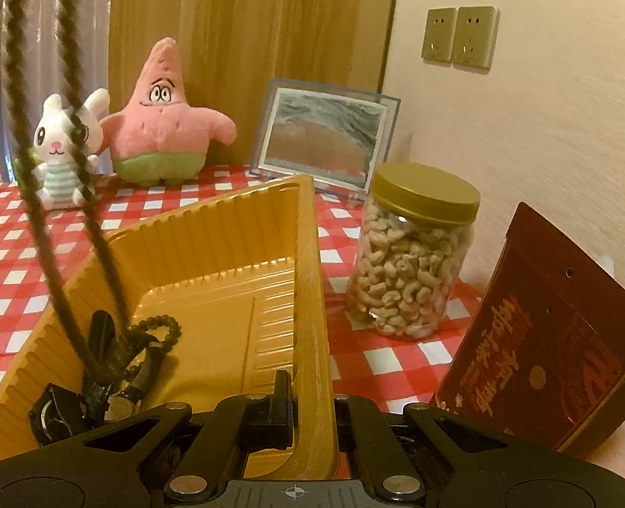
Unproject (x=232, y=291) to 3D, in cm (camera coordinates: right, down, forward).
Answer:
(-5.9, 2.7, 26.1)

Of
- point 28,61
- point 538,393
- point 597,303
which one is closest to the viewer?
point 597,303

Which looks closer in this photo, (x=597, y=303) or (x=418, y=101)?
(x=597, y=303)

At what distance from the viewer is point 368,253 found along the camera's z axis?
0.984 feet

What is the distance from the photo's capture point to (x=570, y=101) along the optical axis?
0.242m

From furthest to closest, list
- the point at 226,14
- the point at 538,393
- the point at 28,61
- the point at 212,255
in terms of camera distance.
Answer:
the point at 28,61 → the point at 226,14 → the point at 212,255 → the point at 538,393

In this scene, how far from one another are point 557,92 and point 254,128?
0.493m

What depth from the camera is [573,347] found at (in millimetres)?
123

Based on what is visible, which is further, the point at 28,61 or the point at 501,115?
the point at 28,61

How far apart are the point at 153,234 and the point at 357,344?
191 mm

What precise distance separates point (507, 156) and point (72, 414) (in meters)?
0.431

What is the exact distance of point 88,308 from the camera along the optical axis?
0.791 ft

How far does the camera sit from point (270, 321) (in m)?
0.230

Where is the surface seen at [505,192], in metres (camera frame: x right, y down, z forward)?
(0.207, -0.071, 0.348)

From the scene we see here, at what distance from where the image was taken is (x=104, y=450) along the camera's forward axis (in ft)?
0.186

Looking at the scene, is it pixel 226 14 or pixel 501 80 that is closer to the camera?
pixel 501 80

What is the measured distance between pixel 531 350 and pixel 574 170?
0.656ft

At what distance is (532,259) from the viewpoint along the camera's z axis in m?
0.155

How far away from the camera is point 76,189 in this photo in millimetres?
436

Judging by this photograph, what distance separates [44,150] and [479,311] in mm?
556

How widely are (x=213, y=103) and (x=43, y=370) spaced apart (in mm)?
532

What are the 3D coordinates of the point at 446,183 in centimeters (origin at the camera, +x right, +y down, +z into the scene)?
(10.9, -5.9, 27.9)

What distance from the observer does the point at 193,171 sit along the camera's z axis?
54.1 centimetres
